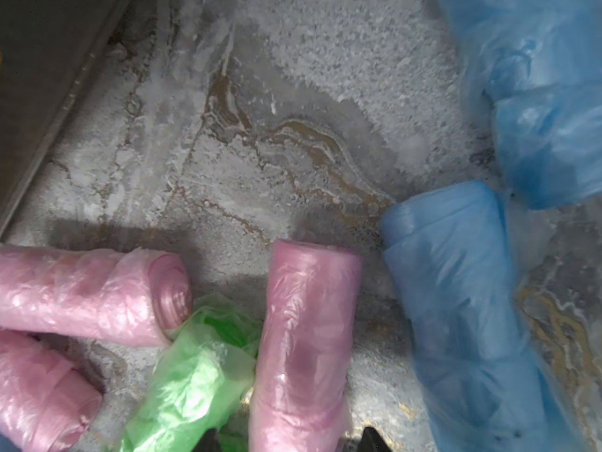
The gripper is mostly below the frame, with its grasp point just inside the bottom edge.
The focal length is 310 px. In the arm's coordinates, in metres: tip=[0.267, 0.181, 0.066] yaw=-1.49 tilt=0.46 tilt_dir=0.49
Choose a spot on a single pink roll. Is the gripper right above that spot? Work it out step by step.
Single pink roll: pixel (305, 333)
Going straight down, the gripper lands at: (309, 400)
Error right in the picture ≈ -0.002 m
Error up in the picture ≈ 0.025 m
Picture right, in the arm's axes = (cos(yaw), sin(yaw)) = (cos(-1.49), sin(-1.49)) = (0.081, -0.997)
Picture up, in the arm's axes = (-sin(yaw), cos(yaw)) = (0.997, 0.081)
Move = error right × picture right + error up × picture up = -0.002 × (0.081, -0.997) + 0.025 × (0.997, 0.081) = (0.025, 0.004) m
Target = tip + move = (0.267, 0.181) + (0.025, 0.004) = (0.292, 0.185) m
Length of the move = √(0.025² + 0.004²) = 0.025 m
Lined up (within 0.02 m)? 0.025 ≥ 0.02, so no
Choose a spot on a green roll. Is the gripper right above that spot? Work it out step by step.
Green roll: pixel (168, 421)
Going straight down, the gripper lands at: (309, 400)
Error right in the picture ≈ -0.060 m
Error up in the picture ≈ -0.012 m
Picture right, in the arm's axes = (cos(yaw), sin(yaw)) = (cos(-1.49), sin(-1.49)) = (0.081, -0.997)
Picture up, in the arm's axes = (-sin(yaw), cos(yaw)) = (0.997, 0.081)
Move = error right × picture right + error up × picture up = -0.060 × (0.081, -0.997) + (-0.012) × (0.997, 0.081) = (-0.017, 0.059) m
Target = tip + move = (0.267, 0.181) + (-0.017, 0.059) = (0.250, 0.240) m
Length of the move = √((-0.017)² + 0.059²) = 0.061 m
Lined up (within 0.02 m)? 0.061 ≥ 0.02, so no
